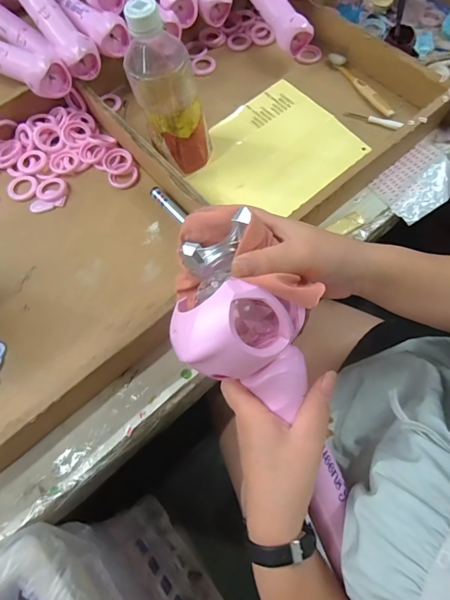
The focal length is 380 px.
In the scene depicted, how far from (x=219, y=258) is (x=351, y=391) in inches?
9.20

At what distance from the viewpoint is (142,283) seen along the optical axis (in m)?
0.44

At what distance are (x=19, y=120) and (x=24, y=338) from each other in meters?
0.29

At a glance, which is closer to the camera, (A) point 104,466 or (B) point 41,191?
(A) point 104,466

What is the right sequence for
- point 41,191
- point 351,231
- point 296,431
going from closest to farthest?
point 296,431
point 351,231
point 41,191

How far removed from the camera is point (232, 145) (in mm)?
487

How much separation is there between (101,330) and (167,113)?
0.796ft

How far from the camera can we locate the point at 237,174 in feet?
1.54

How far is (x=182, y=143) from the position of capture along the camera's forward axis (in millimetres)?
436

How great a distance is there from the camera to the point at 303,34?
1.597 ft

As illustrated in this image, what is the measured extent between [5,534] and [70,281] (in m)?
0.25

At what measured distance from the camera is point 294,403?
11.34 inches

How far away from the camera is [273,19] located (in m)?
0.50

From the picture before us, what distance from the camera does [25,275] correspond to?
44.9cm

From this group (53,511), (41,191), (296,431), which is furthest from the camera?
(41,191)

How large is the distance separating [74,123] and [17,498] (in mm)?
441

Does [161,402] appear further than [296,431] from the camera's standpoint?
Yes

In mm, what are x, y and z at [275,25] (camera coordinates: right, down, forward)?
(70, -373, 496)

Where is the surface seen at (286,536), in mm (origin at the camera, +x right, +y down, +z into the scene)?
(41, 156, 254)

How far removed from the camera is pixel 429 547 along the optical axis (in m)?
0.22

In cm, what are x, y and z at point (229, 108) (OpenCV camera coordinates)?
(0.7, -27.4, 53.1)

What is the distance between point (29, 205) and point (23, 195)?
0.02 m
